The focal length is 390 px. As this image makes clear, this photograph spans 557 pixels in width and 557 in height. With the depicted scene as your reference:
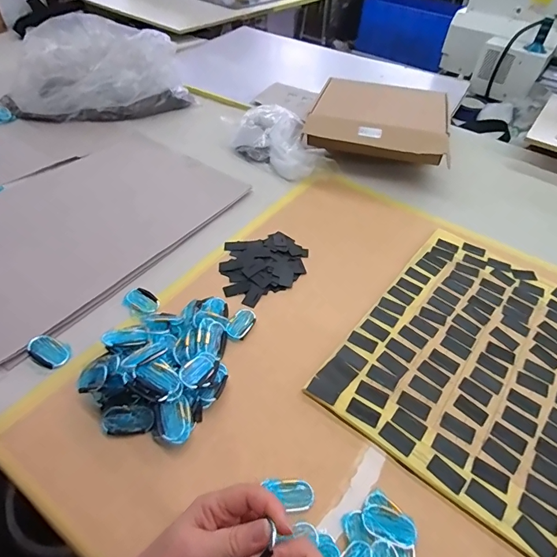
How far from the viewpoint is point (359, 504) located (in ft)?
1.439

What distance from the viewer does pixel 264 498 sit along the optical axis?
0.319 m

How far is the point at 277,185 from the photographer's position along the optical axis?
887 mm

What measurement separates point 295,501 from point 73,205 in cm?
72.0

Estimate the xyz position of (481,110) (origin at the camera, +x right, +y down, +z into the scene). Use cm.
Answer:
(62.8, -52.0, 118.0)

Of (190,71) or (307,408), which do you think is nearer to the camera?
(307,408)

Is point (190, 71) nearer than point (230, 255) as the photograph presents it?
No

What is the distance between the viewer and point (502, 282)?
2.273 ft

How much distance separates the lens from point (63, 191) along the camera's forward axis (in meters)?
0.838

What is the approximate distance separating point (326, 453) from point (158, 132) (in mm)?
932

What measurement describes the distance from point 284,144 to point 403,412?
64.5 centimetres

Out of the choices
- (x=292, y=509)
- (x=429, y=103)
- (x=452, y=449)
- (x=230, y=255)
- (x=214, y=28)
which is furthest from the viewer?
(x=214, y=28)

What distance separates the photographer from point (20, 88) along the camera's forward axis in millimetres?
945

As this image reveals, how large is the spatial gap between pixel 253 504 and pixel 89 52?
3.755 feet

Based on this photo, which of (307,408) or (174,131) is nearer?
(307,408)

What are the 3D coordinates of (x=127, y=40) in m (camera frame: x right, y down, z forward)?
(-0.384, -0.608, 0.990)

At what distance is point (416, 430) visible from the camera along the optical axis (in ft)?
1.636

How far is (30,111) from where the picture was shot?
37.72 inches

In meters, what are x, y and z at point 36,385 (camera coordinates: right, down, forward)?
(-0.310, 0.137, 0.510)

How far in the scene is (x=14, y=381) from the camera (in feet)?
1.679

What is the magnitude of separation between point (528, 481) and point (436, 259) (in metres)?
0.383

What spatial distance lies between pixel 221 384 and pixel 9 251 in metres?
0.521

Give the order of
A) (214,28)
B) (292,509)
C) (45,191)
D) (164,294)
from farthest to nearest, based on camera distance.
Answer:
(214,28)
(45,191)
(164,294)
(292,509)
